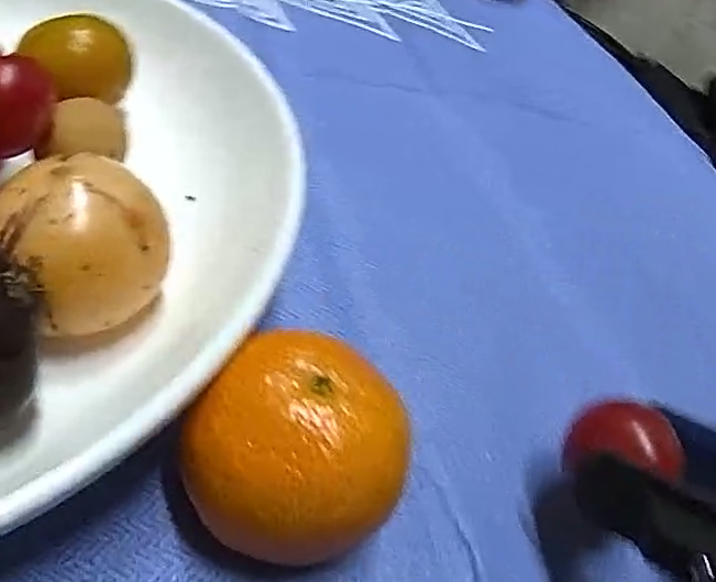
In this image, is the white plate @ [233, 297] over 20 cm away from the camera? no
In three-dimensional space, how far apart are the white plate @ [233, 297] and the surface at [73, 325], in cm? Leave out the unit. 3.5
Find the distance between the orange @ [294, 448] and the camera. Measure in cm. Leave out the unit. 11.6
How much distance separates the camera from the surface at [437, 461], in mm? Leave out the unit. 170
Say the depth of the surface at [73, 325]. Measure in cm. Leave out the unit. 13.3
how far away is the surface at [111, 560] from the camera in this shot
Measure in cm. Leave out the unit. 12.3
